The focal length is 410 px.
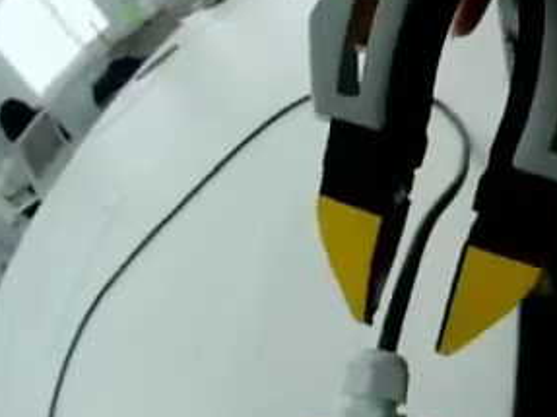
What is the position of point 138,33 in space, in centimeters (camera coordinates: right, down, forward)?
(-100.6, -118.7, 254.1)

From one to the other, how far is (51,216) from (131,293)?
23.53 inches

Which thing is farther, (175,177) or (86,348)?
(175,177)

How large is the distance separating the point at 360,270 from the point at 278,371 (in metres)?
0.18

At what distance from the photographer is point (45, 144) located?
2113 mm

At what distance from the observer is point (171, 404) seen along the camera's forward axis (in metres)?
0.31

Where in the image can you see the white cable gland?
[371,396]

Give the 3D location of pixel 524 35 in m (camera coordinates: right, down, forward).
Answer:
(0.051, -0.039, 0.072)

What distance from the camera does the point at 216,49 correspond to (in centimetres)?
90.6

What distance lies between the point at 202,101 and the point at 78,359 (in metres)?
0.46

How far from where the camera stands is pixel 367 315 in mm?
124

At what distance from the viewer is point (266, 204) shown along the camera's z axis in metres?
0.40

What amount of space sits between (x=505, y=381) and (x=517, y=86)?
0.17 m

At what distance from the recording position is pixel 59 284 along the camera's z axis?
611 millimetres

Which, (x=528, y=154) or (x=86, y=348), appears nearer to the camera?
(x=528, y=154)

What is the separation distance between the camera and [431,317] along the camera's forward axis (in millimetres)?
230

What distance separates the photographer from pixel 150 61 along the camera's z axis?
4.374 feet

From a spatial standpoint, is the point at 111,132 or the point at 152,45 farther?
the point at 152,45
